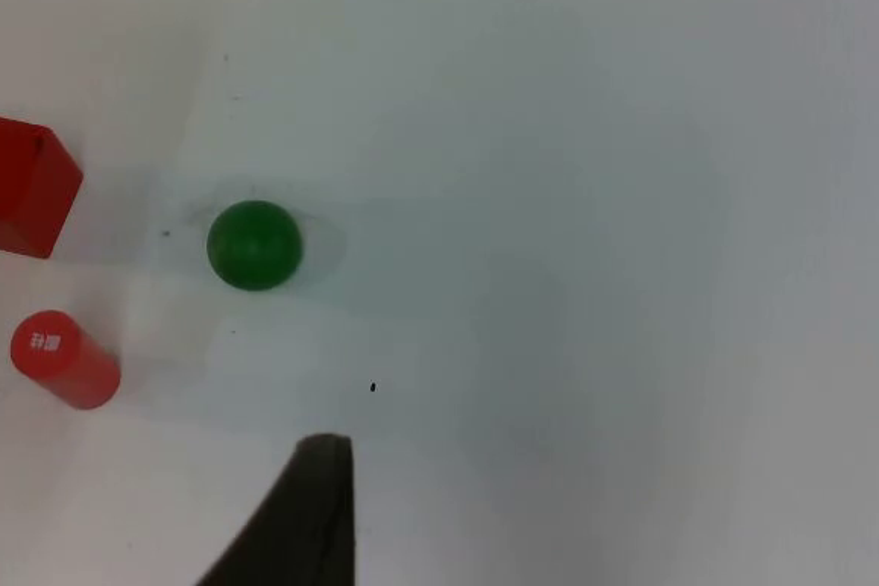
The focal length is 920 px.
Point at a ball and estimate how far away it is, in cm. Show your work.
Pixel: (257, 245)
Edges: (207, 245), (302, 245)
Apparent size = 302 - 207 = 95 px
True size: about 4.4 cm
Distance from the camera = focal length * true size / apparent size = 920 * 4.4 / 95 = 42.6 cm
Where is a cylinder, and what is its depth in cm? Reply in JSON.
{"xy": [64, 359], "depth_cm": 37.7}
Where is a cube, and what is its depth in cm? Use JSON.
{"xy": [0, 181], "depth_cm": 42.2}
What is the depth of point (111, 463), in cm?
41.9
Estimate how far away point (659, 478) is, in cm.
41.2
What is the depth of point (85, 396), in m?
0.412
